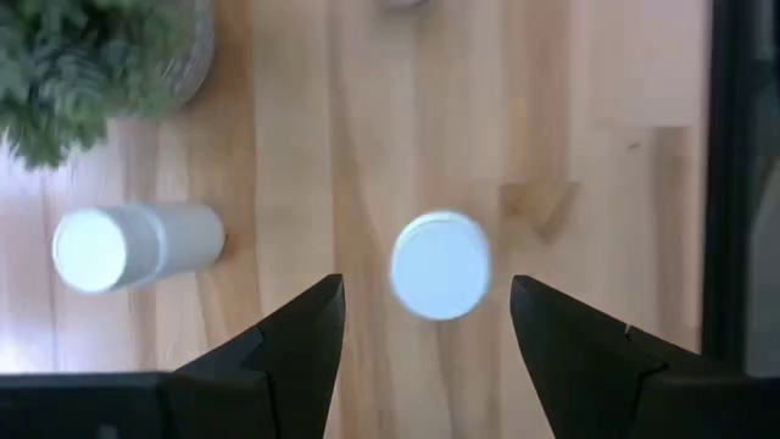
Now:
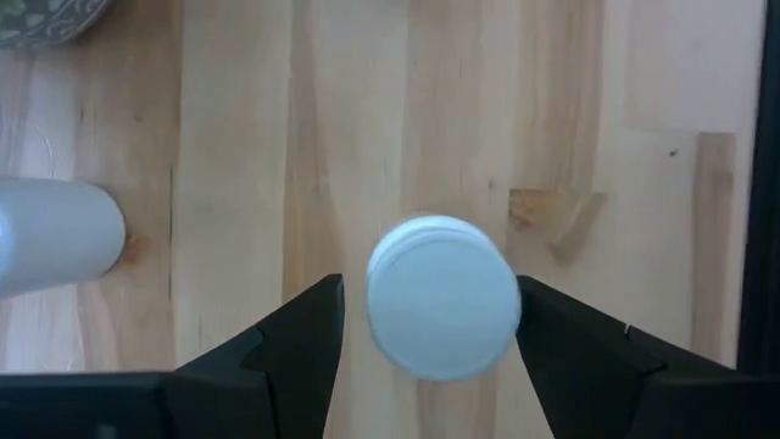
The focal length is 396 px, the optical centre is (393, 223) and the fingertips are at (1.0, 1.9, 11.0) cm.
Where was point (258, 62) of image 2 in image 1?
[307, 100]
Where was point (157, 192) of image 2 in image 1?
[244, 204]
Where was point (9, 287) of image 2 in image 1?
[156, 276]
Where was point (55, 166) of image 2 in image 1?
[175, 192]
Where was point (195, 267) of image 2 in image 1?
[273, 256]
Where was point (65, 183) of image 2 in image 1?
[185, 204]
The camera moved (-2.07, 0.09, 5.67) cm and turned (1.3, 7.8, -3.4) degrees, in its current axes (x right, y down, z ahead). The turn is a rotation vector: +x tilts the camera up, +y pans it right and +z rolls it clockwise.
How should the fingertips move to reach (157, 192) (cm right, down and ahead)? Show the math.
Same point in image 1: (244, 204)
Lens distortion: small
Without the rotation = (244, 204) rotated by (-1.3, -7.8, 3.4) degrees = (180, 201)
Parallax in x = 180 - 157 = 23 px
Pixels from centre = 180 - 393 = -213 px
Depth = (focal length * move right - pixels from centre * move ahead) / parallax = (396 * (-2.07) - (-213) * 5.67) / 23 = (-819.72 - (-1207.71)) / 23 = 387.99 / 23 = 16.9 cm
Right of the camera = (x - centre x) * depth / focal length = (157 - 393) * 16.9 / 396 = -10.1 cm
Down from the camera = (y - centre y) * depth / focal length = (192 - 223) * 16.9 / 396 = -1.3 cm
Offset = (right, down, depth) - fingertips = (-10.1, -1.3, 16.9) - (1.0, 1.9, 11.0) = (-11.1, -3.2, 5.9) cm
Between the fingers? no
